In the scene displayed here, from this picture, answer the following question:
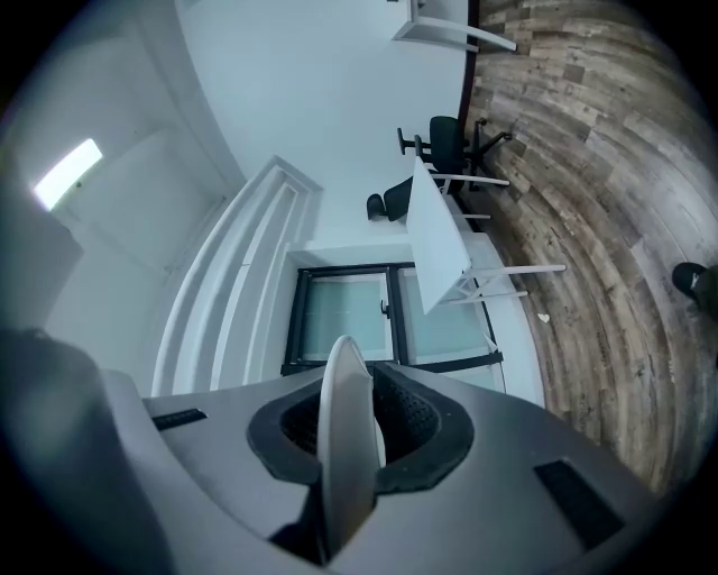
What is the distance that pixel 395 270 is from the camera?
60.99 inches

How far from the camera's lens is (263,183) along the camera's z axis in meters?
1.478

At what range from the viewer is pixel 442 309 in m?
1.392

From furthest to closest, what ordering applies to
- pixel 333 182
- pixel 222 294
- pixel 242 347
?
pixel 333 182, pixel 242 347, pixel 222 294

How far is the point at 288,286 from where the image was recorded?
142.1cm

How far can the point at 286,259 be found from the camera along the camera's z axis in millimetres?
1395

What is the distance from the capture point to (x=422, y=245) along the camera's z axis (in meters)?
1.001

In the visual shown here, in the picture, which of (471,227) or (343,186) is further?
(343,186)

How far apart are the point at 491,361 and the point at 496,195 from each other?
4.376ft

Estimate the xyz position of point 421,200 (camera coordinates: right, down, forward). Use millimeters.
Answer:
(361, -501, 925)

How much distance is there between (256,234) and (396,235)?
1.248 m

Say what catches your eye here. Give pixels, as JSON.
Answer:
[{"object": "plate", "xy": [342, 438]}]

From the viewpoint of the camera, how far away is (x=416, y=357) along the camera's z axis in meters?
1.224

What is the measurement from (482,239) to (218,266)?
2.128m

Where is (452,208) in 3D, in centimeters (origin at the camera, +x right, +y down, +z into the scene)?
(98.5, -81.3, 160.5)

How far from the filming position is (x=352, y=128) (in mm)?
1274

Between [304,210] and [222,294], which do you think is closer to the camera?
[222,294]

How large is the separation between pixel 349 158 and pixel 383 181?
461 mm
